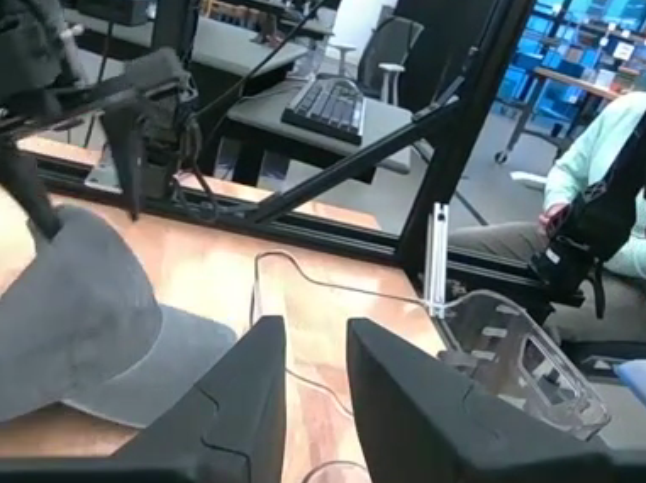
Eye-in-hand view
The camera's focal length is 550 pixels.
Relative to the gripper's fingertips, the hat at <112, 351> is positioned 115 mm to the left, 154 mm down and 241 mm forward.
